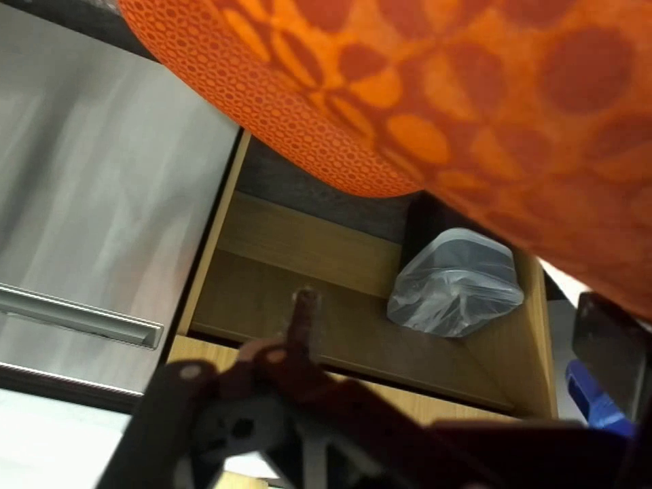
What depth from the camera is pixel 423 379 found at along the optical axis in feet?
3.765

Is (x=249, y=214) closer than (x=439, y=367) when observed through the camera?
No

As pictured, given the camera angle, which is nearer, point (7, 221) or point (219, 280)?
point (7, 221)

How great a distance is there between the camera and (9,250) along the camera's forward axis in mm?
938

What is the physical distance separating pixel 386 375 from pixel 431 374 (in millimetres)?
128

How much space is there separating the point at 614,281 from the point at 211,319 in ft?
3.499

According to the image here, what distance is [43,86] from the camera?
1126 mm

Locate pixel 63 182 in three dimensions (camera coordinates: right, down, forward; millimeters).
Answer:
(-525, -125, 1028)

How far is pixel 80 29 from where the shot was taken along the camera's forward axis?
4.109ft

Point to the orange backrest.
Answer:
[525,122]

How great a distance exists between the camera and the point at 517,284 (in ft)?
4.045

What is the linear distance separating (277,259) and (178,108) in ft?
1.802

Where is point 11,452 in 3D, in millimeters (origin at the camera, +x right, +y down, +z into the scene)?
(-557, 370, 912)

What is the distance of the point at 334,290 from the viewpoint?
4.989ft

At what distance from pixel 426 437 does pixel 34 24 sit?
4.684 feet

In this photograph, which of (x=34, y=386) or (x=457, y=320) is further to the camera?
(x=457, y=320)

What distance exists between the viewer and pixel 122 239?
1005mm

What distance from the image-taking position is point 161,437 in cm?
9.2
